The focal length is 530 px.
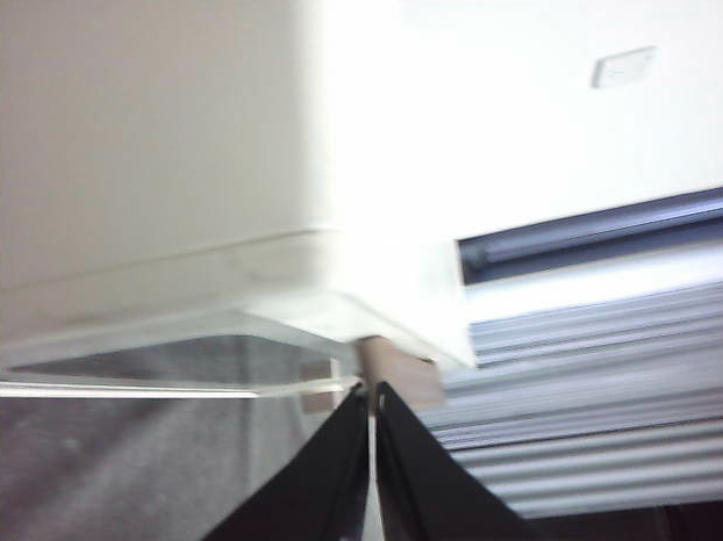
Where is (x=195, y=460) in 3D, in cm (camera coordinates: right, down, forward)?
(-12.3, 14.2, 39.7)

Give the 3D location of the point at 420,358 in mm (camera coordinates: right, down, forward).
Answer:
(30, 45, 269)

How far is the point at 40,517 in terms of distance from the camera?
10.34 inches

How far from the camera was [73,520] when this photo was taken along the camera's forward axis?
281 millimetres

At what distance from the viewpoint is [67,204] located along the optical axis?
0.13 m

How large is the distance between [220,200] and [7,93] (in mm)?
75

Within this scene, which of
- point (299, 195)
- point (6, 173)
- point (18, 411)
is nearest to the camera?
point (299, 195)

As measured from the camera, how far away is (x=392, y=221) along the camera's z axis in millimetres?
178

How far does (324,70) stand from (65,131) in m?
0.07

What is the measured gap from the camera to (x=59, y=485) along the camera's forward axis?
277 millimetres

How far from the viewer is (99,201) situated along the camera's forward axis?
0.407 ft

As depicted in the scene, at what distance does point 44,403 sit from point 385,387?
0.24m

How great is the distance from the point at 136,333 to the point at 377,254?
2.54 inches

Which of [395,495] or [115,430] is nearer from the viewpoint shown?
[395,495]

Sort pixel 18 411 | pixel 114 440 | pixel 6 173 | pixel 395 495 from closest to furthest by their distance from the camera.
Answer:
1. pixel 395 495
2. pixel 6 173
3. pixel 18 411
4. pixel 114 440

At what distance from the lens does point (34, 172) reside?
13.2cm

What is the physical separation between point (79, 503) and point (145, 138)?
0.25 meters

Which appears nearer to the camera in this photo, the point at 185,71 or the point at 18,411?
the point at 185,71

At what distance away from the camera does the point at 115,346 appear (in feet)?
0.45

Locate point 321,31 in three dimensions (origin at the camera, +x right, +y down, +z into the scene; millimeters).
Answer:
(-9, -56, 125)

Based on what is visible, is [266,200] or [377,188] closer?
[266,200]

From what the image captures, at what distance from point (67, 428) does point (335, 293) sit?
24.6cm

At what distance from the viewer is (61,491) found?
27.7cm
